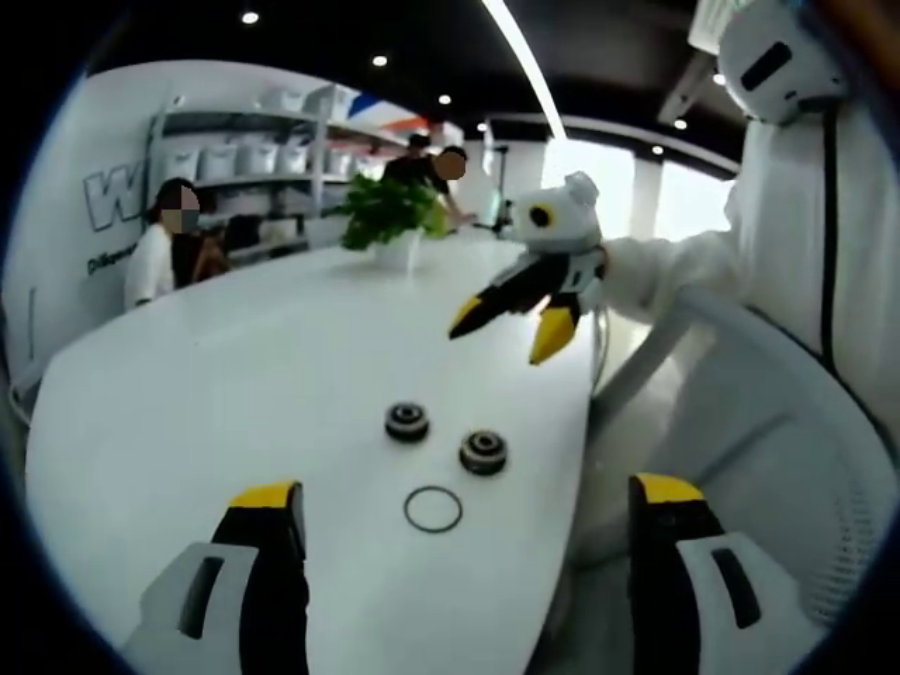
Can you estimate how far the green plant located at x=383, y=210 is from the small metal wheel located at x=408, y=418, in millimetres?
686

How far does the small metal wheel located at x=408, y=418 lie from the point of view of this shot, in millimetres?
269

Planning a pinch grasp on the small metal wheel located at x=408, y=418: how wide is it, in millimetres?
39

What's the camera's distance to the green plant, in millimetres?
763

